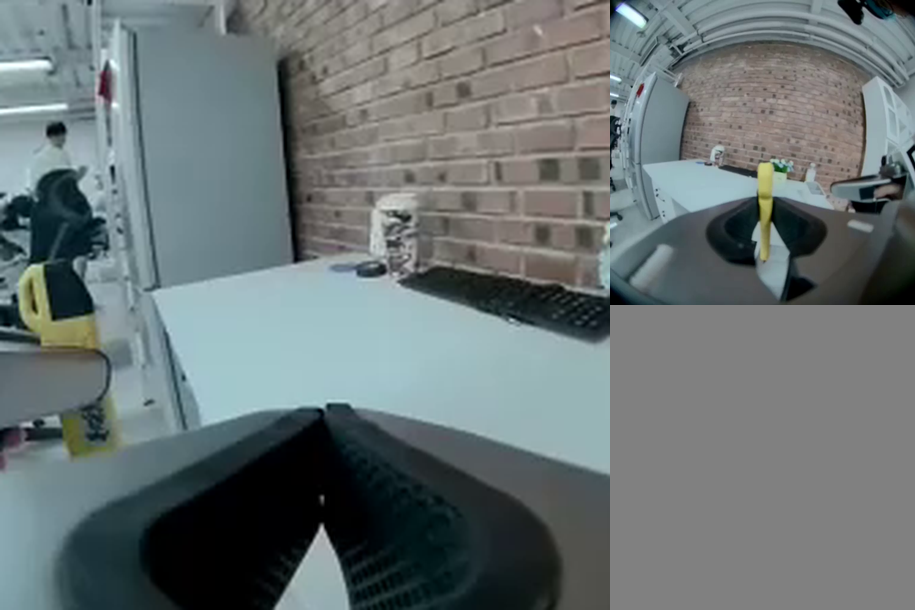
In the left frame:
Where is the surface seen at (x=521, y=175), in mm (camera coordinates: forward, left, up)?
(663, -393, 221)

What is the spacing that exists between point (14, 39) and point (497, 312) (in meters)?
4.899

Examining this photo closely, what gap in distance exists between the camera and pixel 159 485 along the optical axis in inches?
2.98

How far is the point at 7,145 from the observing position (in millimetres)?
3345

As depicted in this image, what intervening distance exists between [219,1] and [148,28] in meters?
0.778

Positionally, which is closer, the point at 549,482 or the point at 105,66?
the point at 549,482

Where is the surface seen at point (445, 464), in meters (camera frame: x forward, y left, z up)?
(0.083, -0.028, -0.034)

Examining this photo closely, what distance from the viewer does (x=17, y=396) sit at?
14.7cm

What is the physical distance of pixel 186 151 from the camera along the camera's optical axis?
119.5cm

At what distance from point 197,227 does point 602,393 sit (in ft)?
3.801

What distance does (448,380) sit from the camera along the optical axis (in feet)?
1.583

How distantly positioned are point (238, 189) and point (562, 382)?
1120 mm

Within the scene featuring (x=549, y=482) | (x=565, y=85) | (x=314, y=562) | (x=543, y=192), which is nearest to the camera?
(x=549, y=482)

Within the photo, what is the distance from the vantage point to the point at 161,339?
1323 mm

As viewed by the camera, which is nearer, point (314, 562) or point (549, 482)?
point (549, 482)

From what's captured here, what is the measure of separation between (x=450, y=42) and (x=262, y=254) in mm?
915

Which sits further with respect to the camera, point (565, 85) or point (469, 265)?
point (469, 265)

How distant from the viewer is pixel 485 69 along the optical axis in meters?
0.649

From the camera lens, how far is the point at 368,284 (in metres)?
0.876

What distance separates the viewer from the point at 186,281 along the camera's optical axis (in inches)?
51.53

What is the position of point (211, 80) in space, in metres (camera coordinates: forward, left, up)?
(1.168, 0.311, 0.702)

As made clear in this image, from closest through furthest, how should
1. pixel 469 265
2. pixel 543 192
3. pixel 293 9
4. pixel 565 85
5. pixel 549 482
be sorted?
1. pixel 549 482
2. pixel 565 85
3. pixel 543 192
4. pixel 469 265
5. pixel 293 9

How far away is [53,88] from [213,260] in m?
3.607
